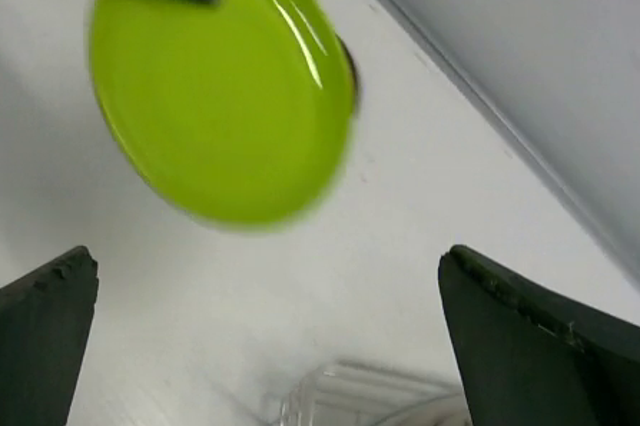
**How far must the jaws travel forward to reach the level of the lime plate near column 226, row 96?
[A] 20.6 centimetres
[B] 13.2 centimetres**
B

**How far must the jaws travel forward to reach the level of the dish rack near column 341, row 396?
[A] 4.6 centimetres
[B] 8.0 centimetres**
B

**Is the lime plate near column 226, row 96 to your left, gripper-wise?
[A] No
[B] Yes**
B

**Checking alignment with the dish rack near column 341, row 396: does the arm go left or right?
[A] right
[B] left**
A

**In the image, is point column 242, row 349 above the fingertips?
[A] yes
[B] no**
B

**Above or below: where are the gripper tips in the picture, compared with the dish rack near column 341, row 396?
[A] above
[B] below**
A

